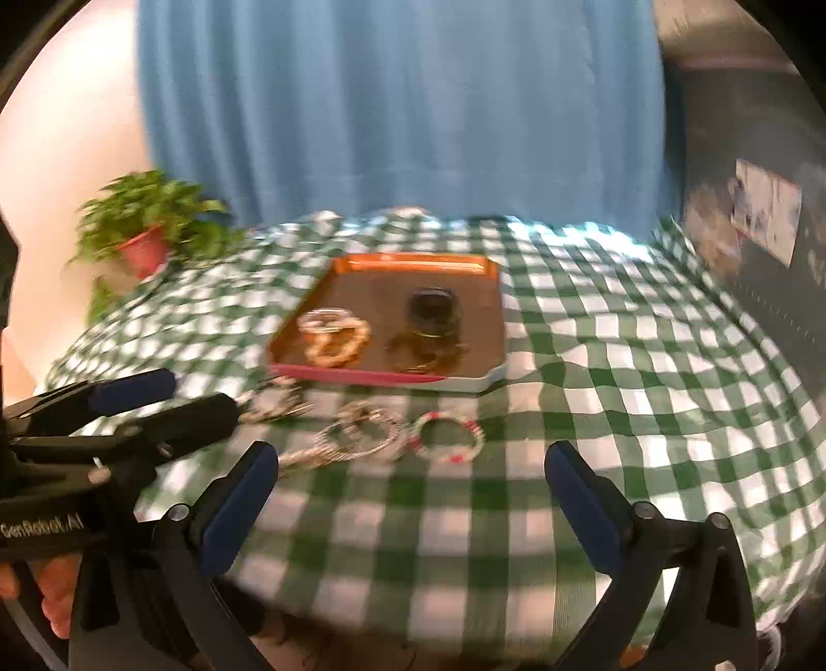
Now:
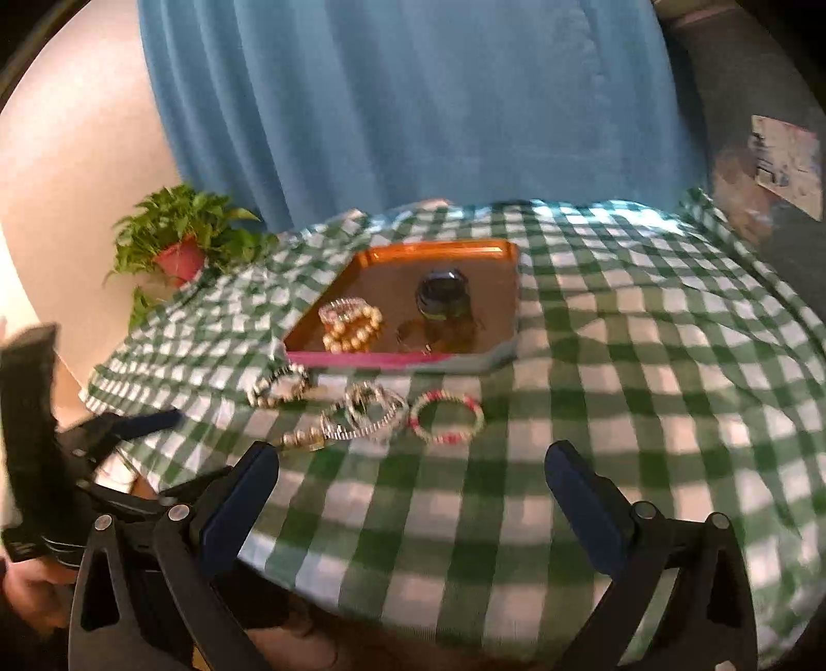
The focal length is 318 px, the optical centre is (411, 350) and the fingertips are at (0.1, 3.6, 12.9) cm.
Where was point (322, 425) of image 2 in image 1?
[317, 443]
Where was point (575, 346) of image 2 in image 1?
[560, 370]
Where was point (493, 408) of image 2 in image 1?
[491, 429]
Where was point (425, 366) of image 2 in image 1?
[420, 385]
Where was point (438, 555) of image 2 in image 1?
[453, 569]
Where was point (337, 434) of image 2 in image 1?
[335, 454]
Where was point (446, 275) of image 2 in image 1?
[436, 292]
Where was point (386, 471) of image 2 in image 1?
[393, 490]
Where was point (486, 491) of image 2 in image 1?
[492, 507]
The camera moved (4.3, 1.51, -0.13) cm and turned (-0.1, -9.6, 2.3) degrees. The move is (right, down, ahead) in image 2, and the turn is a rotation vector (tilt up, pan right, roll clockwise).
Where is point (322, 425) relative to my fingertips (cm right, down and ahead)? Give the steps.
Same point in image 1: (317, 443)
Lens distortion: small
Without the rotation = (317, 443) rotated by (0.1, 9.6, -2.3) degrees = (376, 442)
Parallax in x = 376 - 322 = 54 px
Pixels from centre = 376 - 411 = -35 px
Depth = (focal length * move right - pixels from centre * move ahead) / parallax = (318 * 4.3 - (-35) * (-0.13)) / 54 = (1367.4 - 4.55) / 54 = 1362.85 / 54 = 25.2 cm
Right of the camera: about -7.3 cm
Down from the camera: about 6.2 cm
Offset = (right, down, depth) - fingertips = (-7.3, 6.2, 25.2) - (0.1, 3.6, 12.9) = (-7.4, 2.6, 12.3) cm
Would closing now pinch that exact spot? no
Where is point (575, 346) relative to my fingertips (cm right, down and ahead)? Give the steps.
Same point in image 1: (560, 370)
Lens distortion: small
Without the rotation = (560, 370) rotated by (0.1, 9.6, -2.3) degrees = (632, 364)
Parallax in x = 632 - 575 = 57 px
Pixels from centre = 632 - 411 = 221 px
Depth = (focal length * move right - pixels from centre * move ahead) / parallax = (318 * 4.3 - 221 * (-0.13)) / 57 = (1367.4 - (-28.73)) / 57 = 1396.13 / 57 = 24.5 cm
Right of the camera: about 13.9 cm
Down from the camera: about -0.4 cm
Offset = (right, down, depth) - fingertips = (13.9, -0.4, 24.5) - (0.1, 3.6, 12.9) = (13.8, -4.0, 11.6) cm
Would closing now pinch that exact spot? no
